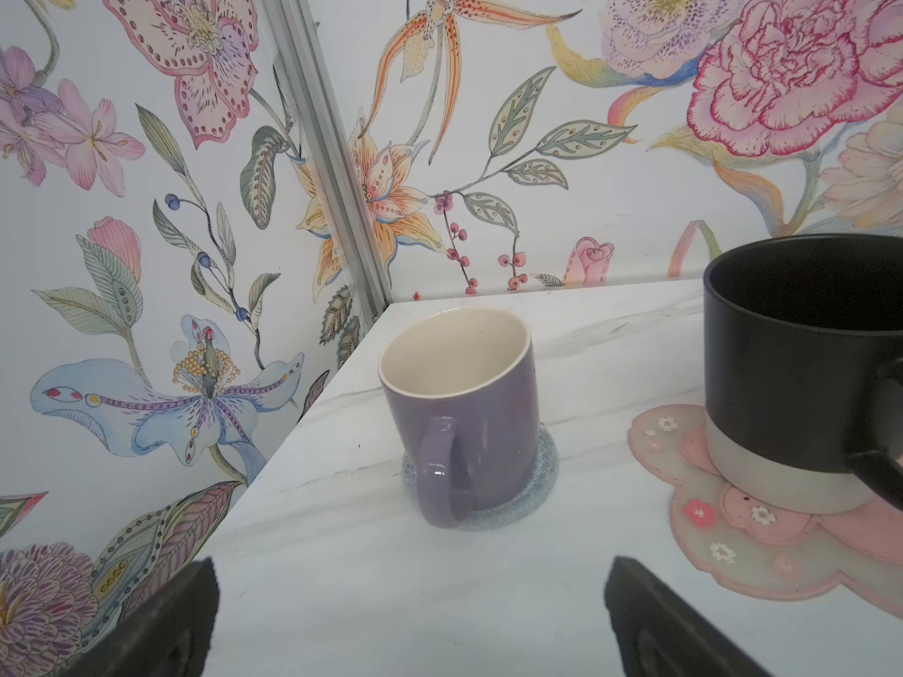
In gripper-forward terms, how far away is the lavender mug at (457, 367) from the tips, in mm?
180mm more.

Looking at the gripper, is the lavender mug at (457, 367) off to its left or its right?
That's right.

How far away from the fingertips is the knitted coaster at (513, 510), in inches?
Looks like 6.3in.

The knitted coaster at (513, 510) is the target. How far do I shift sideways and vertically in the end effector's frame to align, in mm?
Shift 59mm right and 97mm down.

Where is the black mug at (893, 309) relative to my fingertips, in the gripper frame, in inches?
The gripper should go 8.4in right, 0.9in up and 4.2in forward.

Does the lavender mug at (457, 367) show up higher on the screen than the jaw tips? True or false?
True.

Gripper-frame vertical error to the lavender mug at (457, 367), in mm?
Move 44mm down.

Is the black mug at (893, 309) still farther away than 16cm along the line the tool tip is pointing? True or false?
false

